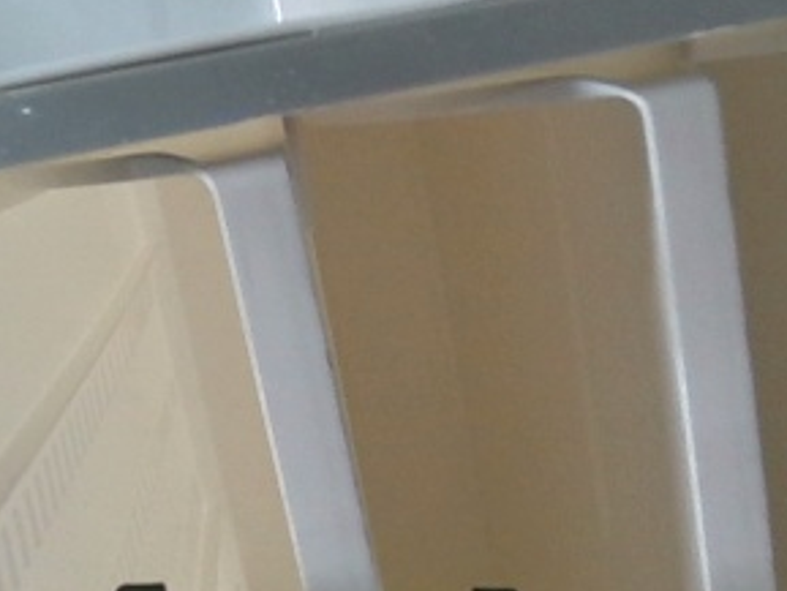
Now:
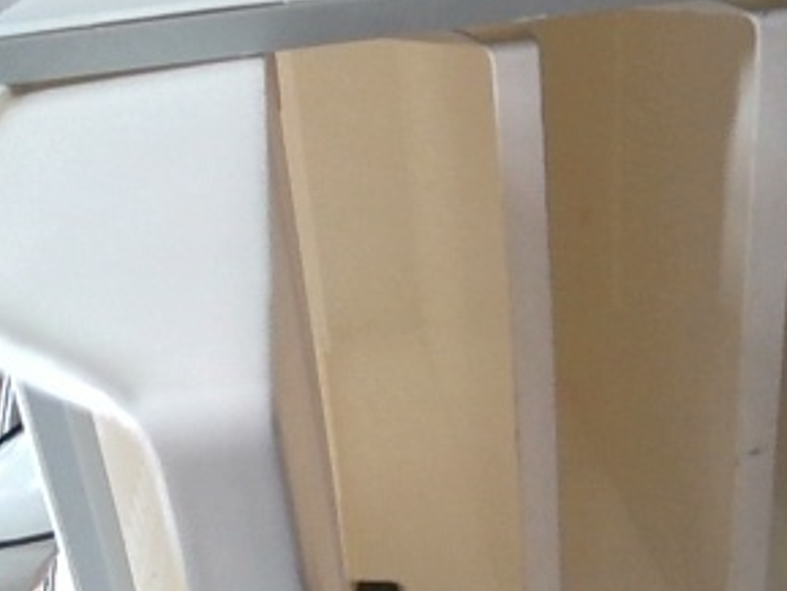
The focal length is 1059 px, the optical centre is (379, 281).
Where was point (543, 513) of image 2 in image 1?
out of view
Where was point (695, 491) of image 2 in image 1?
out of view
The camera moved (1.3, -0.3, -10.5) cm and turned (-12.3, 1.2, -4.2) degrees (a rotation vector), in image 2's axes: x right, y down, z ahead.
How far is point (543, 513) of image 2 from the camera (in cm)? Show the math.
Same point in image 1: out of view, so can't triangulate
Depth by eye ~ 31.5 cm
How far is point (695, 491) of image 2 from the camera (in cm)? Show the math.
Same point in image 1: out of view, so can't triangulate
Depth by eye ~ 35.5 cm
